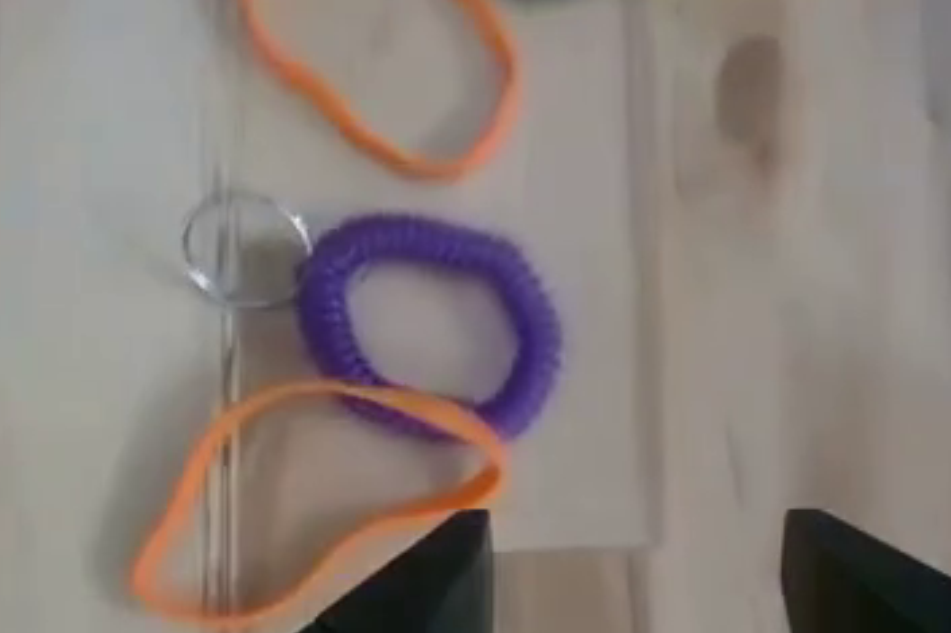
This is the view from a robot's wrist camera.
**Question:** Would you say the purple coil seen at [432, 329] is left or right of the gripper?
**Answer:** Left.

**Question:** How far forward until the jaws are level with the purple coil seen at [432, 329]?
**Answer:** 77 millimetres.

